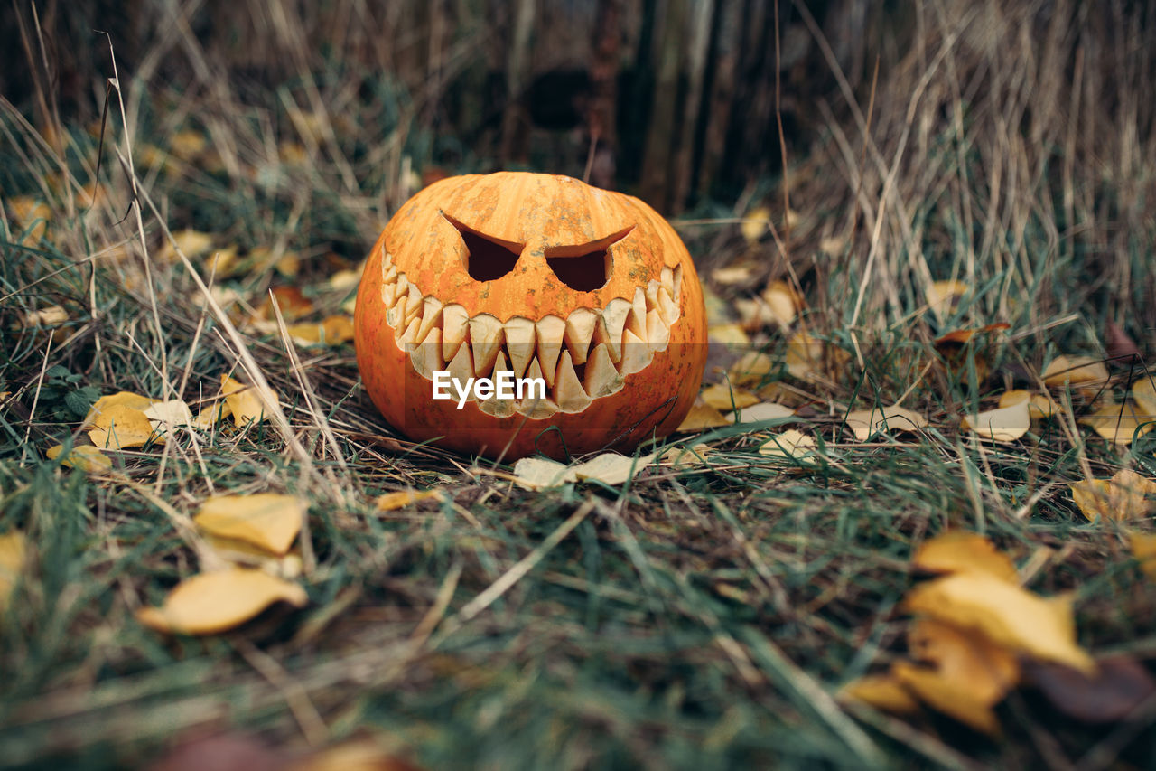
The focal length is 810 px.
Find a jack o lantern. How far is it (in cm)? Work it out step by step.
Location: (531, 317)
Endpoints: (358, 304), (704, 331)
Apparent size = √((704 − 358)² + (331 − 304)²) = 347 px
Real size ≈ 23.6 cm
Depth = focal length × real size ÷ apparent size = 810 × 23.6 ÷ 347 = 55.1 cm
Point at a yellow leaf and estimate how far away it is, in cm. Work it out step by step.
Location: (1002, 615)
Endpoints: (919, 585), (1095, 666)
Apparent size = √((1095 − 919)² + (666 − 585)²) = 194 px
Real size ≈ 8.1 cm
Depth = focal length × real size ÷ apparent size = 810 × 8.1 ÷ 194 = 33.8 cm
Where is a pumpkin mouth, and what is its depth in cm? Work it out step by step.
Location: (532, 343)
Endpoints: (396, 338), (666, 345)
Apparent size = √((666 − 396)² + (345 − 338)²) = 270 px
Real size ≈ 18.0 cm
Depth = focal length × real size ÷ apparent size = 810 × 18.0 ÷ 270 = 54.0 cm
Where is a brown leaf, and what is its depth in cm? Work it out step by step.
Location: (963, 556)
Endpoints: (917, 550), (1014, 564)
Apparent size = √((1014 − 917)² + (564 − 550)²) = 98 px
Real size ≈ 4.7 cm
Depth = focal length × real size ÷ apparent size = 810 × 4.7 ÷ 98 = 38.8 cm
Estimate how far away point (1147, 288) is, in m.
0.765
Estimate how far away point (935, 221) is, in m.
0.840
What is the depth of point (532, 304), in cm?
52.5
